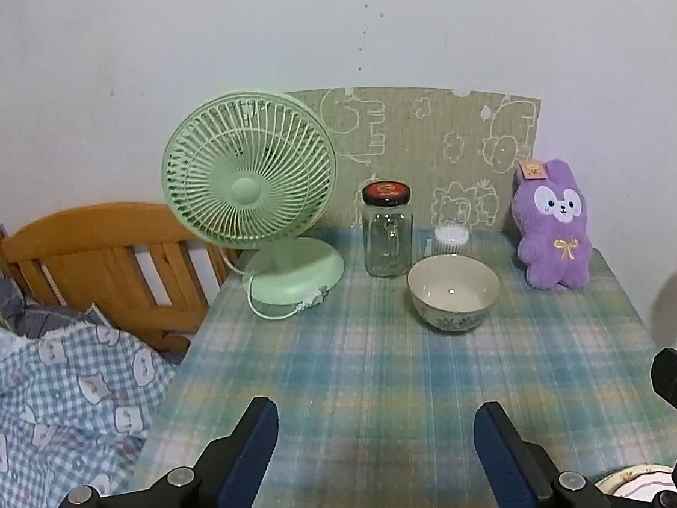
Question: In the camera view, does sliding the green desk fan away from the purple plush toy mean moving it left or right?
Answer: Left.

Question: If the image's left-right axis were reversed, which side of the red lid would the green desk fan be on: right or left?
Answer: Right.

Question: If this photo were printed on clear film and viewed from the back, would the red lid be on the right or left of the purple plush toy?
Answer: Right.

